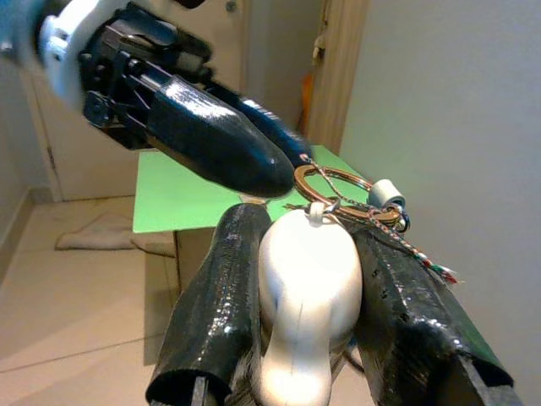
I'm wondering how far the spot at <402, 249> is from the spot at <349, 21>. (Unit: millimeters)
1105 mm.

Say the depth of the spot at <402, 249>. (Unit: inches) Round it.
3 in.

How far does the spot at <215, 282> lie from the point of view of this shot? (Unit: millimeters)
60 mm.

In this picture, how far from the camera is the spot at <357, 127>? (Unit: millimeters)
911 mm.

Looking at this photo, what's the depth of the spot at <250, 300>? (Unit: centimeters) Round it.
6 cm.

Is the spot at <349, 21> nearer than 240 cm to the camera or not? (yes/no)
Yes.

